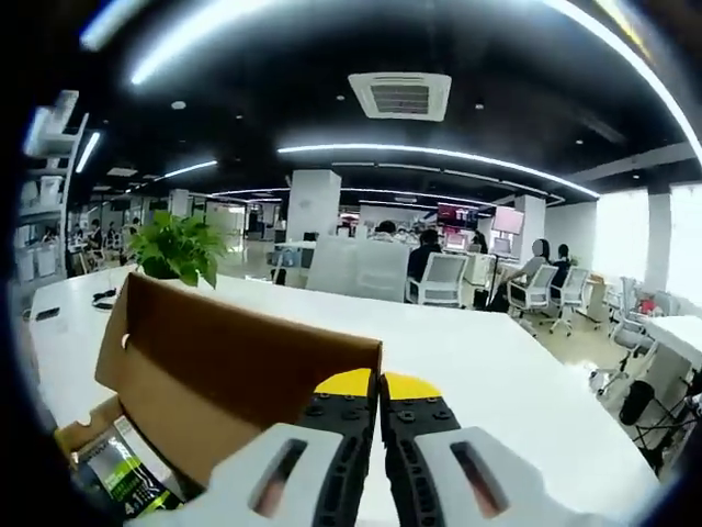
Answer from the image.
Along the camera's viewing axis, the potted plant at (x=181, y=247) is 0.48 metres out.
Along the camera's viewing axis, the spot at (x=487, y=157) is 3.34 metres out.
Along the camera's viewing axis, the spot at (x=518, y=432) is 0.25 metres out.
